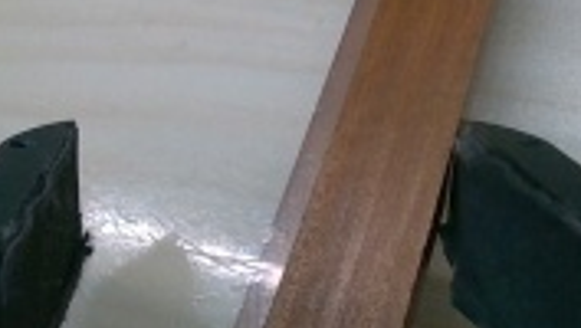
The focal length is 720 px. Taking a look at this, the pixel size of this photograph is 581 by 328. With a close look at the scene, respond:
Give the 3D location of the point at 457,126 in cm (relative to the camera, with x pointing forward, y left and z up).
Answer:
(8.9, -2.0, 0.5)

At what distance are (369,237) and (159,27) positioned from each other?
0.105 metres

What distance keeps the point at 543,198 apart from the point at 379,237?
1.8 centimetres

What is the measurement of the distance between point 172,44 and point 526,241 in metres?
0.108

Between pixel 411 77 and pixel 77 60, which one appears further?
pixel 77 60

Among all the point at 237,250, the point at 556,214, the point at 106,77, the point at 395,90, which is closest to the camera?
the point at 556,214

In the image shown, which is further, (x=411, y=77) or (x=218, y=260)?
(x=218, y=260)

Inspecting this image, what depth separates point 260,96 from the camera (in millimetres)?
158

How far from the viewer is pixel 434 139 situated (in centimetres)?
8.9

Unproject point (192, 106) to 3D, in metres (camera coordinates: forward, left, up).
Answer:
(0.161, 0.023, 0.013)

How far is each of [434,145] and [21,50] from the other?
0.428ft

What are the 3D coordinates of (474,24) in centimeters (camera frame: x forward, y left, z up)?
(11.1, -2.8, 2.1)

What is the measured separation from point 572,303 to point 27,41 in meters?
0.151

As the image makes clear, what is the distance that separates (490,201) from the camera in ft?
0.285

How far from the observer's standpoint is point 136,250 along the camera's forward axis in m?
0.154

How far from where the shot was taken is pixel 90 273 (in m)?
0.155

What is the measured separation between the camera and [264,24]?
163 millimetres

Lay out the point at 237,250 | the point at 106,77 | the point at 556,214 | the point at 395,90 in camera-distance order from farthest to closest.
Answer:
1. the point at 106,77
2. the point at 237,250
3. the point at 395,90
4. the point at 556,214

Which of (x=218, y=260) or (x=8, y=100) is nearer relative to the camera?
(x=218, y=260)

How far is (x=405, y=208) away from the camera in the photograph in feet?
0.280

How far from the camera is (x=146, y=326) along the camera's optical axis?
0.485 feet

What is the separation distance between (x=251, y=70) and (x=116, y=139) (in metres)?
0.035

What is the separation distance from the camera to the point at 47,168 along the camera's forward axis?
3.26 inches
